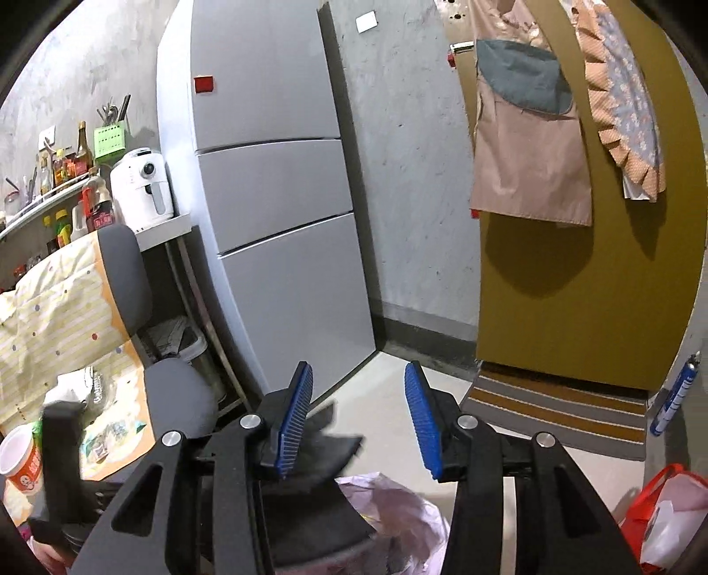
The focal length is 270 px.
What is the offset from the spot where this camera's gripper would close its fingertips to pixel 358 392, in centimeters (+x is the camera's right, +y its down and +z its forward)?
(0.4, 30.1, 84.8)

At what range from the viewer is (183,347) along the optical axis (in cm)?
74.5

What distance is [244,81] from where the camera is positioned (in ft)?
1.702

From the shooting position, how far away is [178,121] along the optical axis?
536mm

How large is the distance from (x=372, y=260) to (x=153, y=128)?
3.744ft

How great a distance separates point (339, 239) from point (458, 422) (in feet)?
2.841

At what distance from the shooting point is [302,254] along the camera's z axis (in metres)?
0.799

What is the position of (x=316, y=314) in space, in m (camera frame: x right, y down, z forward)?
(-0.131, 0.041, 0.884)

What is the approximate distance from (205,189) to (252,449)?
25.99 inches

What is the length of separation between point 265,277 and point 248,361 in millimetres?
290

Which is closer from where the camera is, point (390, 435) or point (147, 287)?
point (147, 287)

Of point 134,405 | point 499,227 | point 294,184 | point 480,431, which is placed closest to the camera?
point 480,431

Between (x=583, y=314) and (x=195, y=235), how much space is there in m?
1.148

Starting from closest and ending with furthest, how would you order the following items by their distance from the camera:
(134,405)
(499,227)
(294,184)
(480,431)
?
(480,431)
(134,405)
(499,227)
(294,184)

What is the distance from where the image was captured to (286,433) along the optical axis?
7.6cm

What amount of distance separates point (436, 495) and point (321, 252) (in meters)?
0.790

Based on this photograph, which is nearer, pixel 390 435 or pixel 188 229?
pixel 188 229

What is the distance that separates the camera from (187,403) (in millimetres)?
343

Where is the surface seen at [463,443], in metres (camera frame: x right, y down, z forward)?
(0.031, 0.042, 0.069)

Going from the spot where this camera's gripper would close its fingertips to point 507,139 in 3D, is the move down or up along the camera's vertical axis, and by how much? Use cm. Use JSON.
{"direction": "up", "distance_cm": 37.2}

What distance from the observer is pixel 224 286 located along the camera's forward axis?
678mm

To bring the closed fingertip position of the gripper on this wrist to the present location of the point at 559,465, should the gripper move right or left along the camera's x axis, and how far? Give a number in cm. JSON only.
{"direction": "right", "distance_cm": 5.5}

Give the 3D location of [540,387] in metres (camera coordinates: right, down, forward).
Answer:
(0.646, 0.300, 0.769)

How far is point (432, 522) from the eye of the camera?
0.995 ft

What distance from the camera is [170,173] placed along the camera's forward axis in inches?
28.92

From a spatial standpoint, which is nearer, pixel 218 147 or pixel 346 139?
pixel 218 147

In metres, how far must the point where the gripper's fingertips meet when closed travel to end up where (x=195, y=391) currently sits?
0.370
